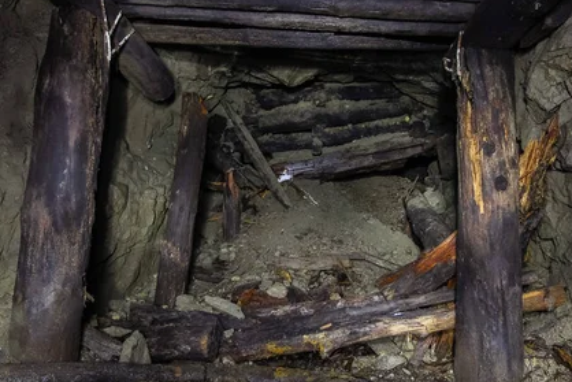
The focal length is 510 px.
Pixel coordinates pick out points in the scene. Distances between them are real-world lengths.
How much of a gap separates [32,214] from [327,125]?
144 inches

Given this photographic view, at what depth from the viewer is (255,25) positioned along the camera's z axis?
10.9 feet

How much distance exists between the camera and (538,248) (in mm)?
3467

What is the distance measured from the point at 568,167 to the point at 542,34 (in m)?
0.81

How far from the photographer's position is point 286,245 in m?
5.05

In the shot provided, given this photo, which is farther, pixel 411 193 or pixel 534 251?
pixel 411 193

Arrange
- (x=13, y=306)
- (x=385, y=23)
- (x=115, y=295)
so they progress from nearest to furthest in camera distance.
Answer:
(x=13, y=306) → (x=385, y=23) → (x=115, y=295)

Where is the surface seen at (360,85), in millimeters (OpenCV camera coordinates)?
(816, -1142, 5638)

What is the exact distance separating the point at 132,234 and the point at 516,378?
3.07 metres

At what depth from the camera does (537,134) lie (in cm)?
331

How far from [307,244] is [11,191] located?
277 cm

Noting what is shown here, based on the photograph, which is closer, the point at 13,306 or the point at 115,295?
the point at 13,306

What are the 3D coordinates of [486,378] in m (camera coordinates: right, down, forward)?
(1.16, 1.09, 2.87)

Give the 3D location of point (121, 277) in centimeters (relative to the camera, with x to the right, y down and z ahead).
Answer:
(-136, 71, 422)

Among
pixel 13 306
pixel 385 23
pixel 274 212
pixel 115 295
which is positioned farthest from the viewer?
pixel 274 212

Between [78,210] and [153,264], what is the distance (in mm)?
1927

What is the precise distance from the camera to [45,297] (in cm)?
273

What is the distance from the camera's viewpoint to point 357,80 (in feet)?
18.4

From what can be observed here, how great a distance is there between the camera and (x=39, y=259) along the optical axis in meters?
2.74

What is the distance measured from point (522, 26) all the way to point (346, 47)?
44.1 inches

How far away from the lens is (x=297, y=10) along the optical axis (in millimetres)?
3111

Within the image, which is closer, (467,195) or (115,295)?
(467,195)

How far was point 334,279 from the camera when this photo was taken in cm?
447
